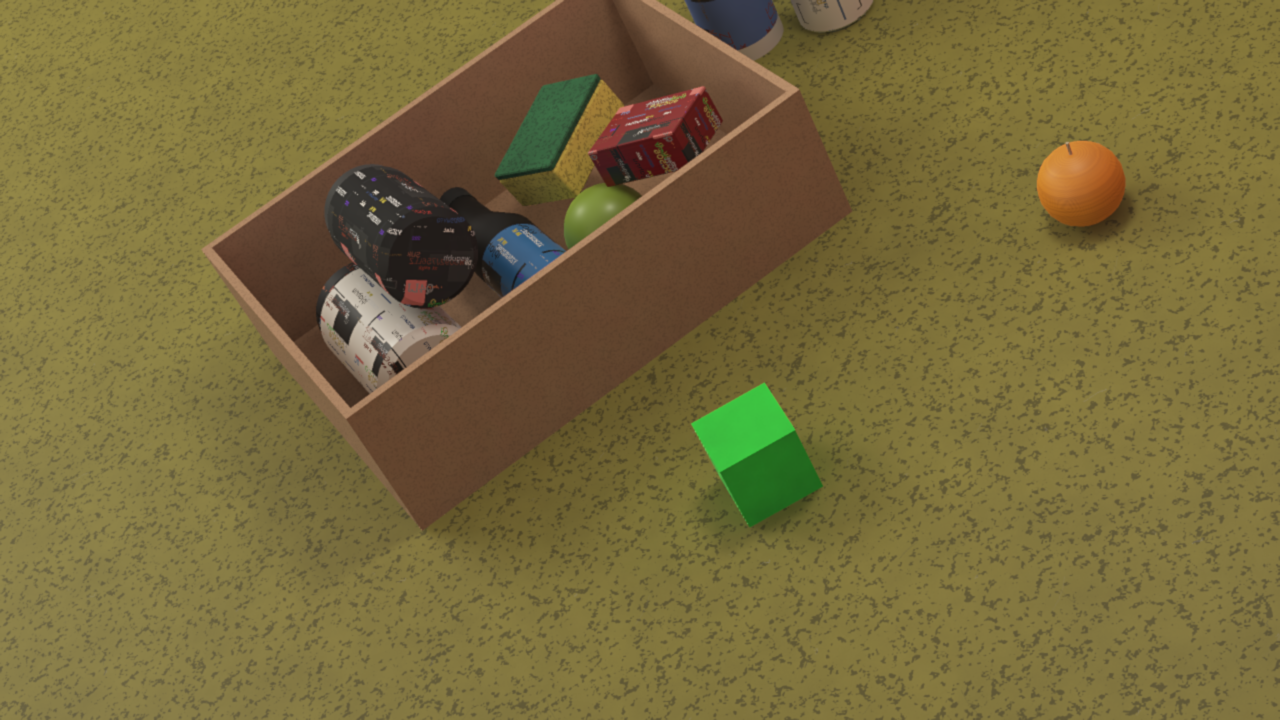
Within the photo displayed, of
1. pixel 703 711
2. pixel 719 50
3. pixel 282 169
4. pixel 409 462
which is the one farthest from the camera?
pixel 282 169

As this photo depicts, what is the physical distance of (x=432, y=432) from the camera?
1571 mm

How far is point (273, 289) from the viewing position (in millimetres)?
1799

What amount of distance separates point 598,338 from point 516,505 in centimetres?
13.4

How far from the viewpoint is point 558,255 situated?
1.678 m

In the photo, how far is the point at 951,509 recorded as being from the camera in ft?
4.660

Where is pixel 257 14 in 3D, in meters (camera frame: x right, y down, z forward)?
(-0.390, -0.353, 2.274)

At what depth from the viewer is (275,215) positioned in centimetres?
177.1

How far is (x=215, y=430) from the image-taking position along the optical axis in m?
1.790

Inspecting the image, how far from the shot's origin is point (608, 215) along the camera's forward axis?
1.676 meters

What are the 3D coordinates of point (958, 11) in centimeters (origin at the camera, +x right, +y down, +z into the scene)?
(25.8, -28.2, 180.3)

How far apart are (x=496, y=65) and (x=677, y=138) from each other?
0.240 meters

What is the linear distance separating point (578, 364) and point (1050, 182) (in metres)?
0.358

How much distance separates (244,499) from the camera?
171.2cm

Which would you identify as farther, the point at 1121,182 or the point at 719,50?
the point at 719,50

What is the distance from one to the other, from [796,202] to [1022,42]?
246 mm

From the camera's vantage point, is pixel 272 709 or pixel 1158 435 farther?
pixel 272 709
